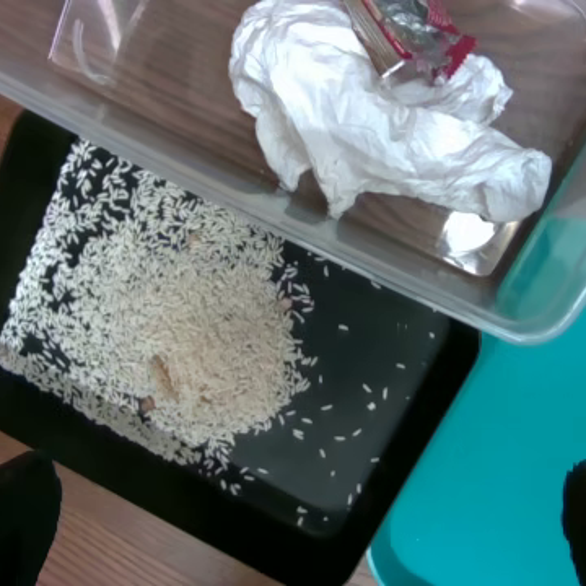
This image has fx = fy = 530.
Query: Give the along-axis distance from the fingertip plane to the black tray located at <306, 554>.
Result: 6 in.
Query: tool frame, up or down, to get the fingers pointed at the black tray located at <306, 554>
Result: Down.
